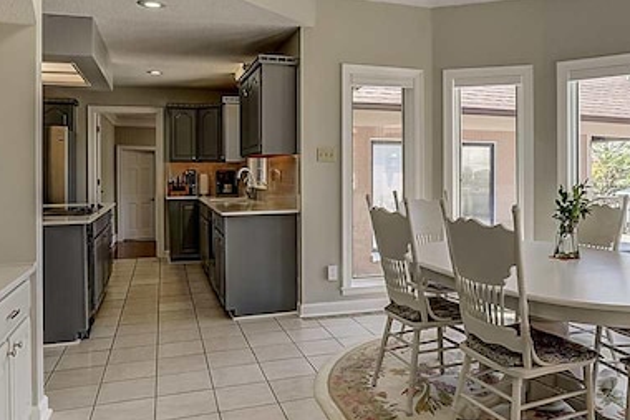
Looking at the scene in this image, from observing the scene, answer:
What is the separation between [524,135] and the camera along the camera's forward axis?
4.72 metres

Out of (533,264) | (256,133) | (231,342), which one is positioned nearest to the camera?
(533,264)

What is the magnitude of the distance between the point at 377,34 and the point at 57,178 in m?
4.23

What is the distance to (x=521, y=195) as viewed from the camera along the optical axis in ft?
15.7

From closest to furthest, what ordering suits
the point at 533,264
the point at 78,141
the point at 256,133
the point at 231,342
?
the point at 533,264, the point at 231,342, the point at 256,133, the point at 78,141

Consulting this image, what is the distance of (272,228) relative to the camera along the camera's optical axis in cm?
487

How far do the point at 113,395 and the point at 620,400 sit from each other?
2809mm

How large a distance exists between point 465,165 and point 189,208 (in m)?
4.28

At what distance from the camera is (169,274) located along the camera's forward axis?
6.94m

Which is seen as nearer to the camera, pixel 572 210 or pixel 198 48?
pixel 572 210

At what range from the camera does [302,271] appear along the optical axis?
15.7 ft

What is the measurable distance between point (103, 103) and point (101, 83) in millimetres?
2089

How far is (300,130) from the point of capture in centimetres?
469

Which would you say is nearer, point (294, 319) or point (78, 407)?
point (78, 407)

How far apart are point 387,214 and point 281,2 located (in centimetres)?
221

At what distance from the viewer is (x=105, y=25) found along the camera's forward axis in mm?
4558

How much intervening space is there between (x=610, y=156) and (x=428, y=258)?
2423mm

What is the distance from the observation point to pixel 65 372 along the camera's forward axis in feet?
12.0

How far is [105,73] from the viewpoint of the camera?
5331mm

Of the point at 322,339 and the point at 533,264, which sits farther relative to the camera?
the point at 322,339

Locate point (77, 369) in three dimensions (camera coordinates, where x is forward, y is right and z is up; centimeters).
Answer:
(371, -152, -101)

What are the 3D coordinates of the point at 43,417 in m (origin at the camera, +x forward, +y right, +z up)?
(2.93, -1.35, -1.03)

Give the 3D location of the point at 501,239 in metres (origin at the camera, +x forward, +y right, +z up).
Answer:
(2.15, 0.74, -0.12)
